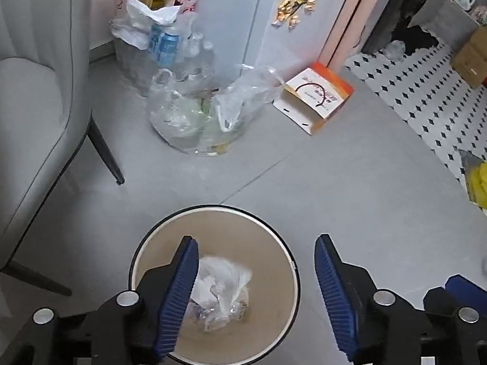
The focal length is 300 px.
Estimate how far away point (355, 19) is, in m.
1.01
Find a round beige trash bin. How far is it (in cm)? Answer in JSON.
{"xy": [224, 232], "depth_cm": 50.1}
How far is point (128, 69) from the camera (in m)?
1.03
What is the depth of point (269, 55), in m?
0.90
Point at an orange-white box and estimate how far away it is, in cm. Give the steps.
Pixel: (309, 99)
Edge pixels: (292, 78), (334, 113)
Apparent size = √((334 − 292)² + (113 − 78)²) = 55 px
Actual size ≈ 20.6 cm
Depth = focal length × actual size ÷ apparent size = 300 × 20.6 ÷ 55 = 112.4 cm
